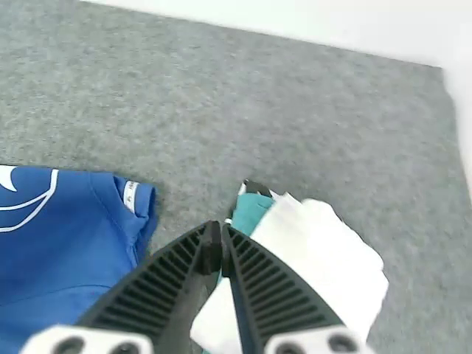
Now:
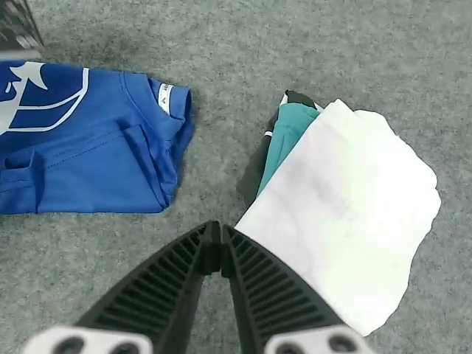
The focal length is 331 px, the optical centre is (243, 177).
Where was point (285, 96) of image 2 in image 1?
[243, 185]
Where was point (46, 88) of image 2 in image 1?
[14, 189]
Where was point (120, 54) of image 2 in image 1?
[90, 153]
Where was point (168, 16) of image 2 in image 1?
[136, 117]
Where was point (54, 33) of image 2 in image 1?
[27, 136]
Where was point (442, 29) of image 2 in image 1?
[381, 118]
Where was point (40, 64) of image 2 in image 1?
[12, 167]
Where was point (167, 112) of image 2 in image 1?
[132, 210]
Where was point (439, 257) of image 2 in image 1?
[396, 330]
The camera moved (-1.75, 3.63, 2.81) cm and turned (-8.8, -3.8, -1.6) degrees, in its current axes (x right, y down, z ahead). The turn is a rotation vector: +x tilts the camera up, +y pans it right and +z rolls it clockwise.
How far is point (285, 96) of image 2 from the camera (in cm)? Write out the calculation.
Same point in image 1: (243, 185)
Lens distortion: small
Corrected for the turn = (243, 185) rotated by (8.8, 3.8, 1.6) degrees = (266, 134)
Parallax in y = 134 - 96 = 38 px
Pixels from centre = 134 - 177 = -43 px
Depth = (focal length * move down - pixels from centre * move ahead) / parallax = (331 * 3.63 - (-43) * 2.81) / 38 = (1201.53 - (-120.83)) / 38 = 1322.36 / 38 = 34.8 cm
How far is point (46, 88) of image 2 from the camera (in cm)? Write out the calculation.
Same point in image 1: (14, 189)
Lens distortion: small
Corrected for the turn = (14, 189) rotated by (8.8, 3.8, 1.6) degrees = (44, 133)
Parallax in y = 133 - 88 = 45 px
Pixels from centre = 133 - 177 = -44 px
Depth = (focal length * move down - pixels from centre * move ahead) / parallax = (331 * 3.63 - (-44) * 2.81) / 45 = (1201.53 - (-123.64)) / 45 = 1325.17 / 45 = 29.4 cm
